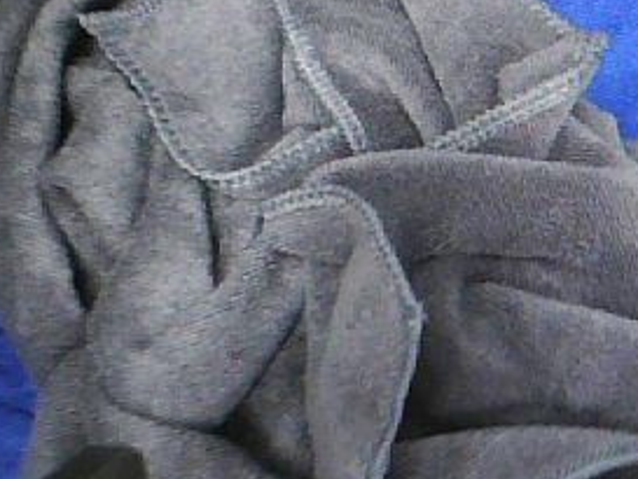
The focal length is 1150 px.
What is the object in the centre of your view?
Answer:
It is a rumpled grey towel or cloth.
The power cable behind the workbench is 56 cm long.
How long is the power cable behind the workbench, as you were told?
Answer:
56 cm
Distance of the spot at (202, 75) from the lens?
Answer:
Estimated at 12.8 inches.
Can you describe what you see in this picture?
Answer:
I see a crumpled grey cloth with pale stitched edges filling most of the view, with bright blue showing behind it at the edges.
